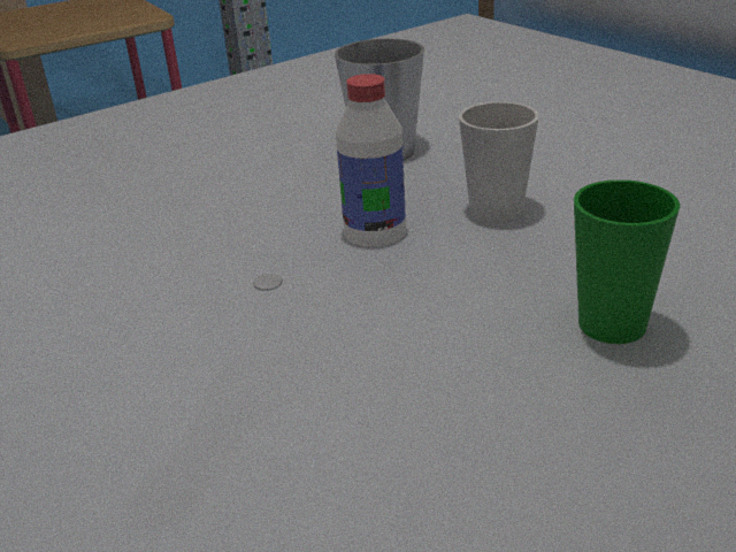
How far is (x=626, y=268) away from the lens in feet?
1.724

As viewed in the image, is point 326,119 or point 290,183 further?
point 326,119

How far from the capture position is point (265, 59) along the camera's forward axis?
2.377m

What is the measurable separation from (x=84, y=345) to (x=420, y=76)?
1.362 ft

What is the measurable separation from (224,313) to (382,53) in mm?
367

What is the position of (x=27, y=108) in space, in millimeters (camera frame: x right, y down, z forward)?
(-823, -404, 2001)

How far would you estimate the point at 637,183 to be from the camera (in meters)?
0.555

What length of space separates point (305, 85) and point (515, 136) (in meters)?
0.470

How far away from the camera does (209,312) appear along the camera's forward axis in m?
0.629

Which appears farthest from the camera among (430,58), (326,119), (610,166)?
(430,58)

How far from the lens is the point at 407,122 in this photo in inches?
32.51

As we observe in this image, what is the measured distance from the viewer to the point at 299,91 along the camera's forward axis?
1.056m

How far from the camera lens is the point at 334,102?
3.319 feet

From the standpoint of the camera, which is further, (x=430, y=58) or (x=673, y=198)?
(x=430, y=58)

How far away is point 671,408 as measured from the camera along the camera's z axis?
506mm

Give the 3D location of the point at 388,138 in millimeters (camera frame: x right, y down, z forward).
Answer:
(16, -108, 654)

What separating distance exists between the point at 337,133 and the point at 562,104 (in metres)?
0.395

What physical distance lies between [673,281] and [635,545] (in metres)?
0.263

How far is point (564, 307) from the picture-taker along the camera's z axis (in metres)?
0.605

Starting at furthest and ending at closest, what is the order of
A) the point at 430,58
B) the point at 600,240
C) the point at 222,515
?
the point at 430,58 → the point at 600,240 → the point at 222,515

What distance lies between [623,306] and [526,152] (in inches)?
7.57

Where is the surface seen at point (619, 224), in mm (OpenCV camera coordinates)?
(154, -31, 508)

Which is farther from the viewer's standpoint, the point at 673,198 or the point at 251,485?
the point at 673,198
